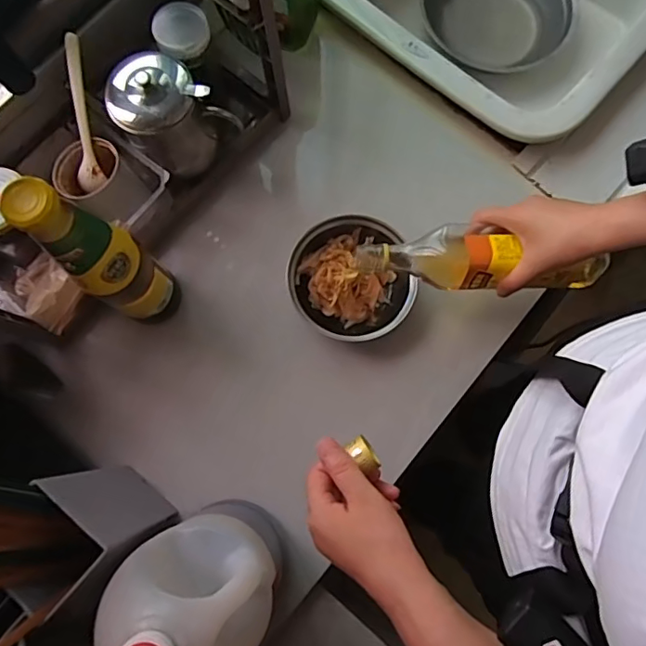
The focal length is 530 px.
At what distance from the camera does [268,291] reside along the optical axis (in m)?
0.675

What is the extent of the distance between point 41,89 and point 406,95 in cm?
43.0

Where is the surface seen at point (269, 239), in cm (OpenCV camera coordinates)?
(-6.9, -10.9, 68.4)

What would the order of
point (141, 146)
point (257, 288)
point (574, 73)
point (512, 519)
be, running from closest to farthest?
point (512, 519) → point (141, 146) → point (257, 288) → point (574, 73)

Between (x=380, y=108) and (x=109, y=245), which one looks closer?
(x=109, y=245)

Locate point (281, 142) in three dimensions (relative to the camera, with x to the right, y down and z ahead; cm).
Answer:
(-5.3, -23.5, 68.6)

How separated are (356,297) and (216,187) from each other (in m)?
0.232

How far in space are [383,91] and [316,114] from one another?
95 mm

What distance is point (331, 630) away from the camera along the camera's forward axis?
0.576 metres

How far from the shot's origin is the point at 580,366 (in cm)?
37.8

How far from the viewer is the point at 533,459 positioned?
1.223 feet

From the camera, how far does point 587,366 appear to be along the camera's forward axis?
0.370 metres

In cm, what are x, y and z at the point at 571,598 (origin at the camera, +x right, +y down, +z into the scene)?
(15.8, 17.5, 32.7)

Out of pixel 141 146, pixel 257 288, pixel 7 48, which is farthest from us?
pixel 257 288

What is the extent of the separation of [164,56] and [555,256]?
0.451 m

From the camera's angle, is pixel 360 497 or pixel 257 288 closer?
pixel 360 497

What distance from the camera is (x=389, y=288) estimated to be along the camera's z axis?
61.6cm

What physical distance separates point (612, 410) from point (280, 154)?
1.713 ft

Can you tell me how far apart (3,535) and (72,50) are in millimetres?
454

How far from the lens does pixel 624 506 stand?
0.759 ft

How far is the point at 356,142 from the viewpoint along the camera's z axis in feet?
2.287

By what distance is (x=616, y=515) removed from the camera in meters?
0.235

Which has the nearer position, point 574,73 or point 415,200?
point 415,200
